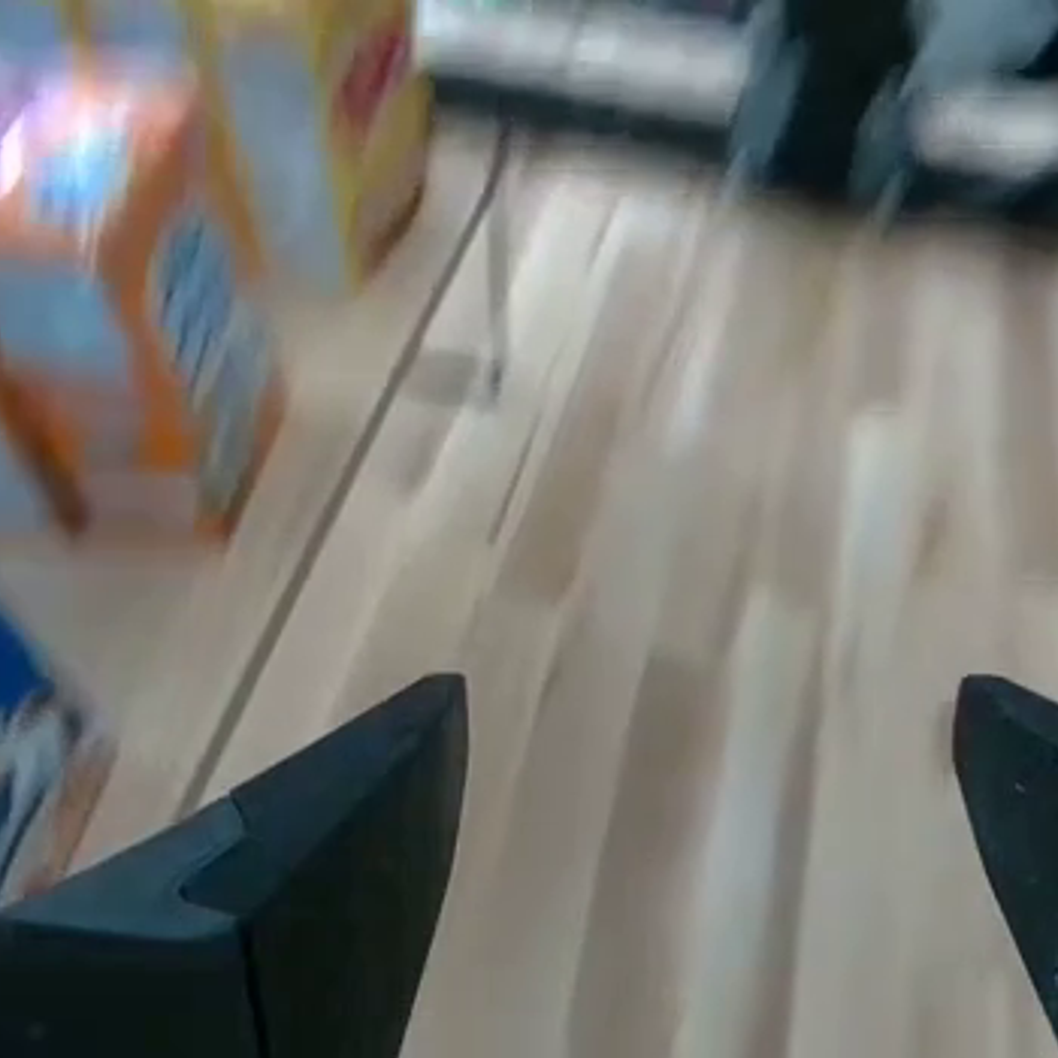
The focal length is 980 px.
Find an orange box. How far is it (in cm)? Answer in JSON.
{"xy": [80, 246], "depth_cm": 22.3}
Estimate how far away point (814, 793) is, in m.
0.447
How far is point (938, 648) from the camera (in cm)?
49.7
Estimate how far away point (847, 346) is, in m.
0.620
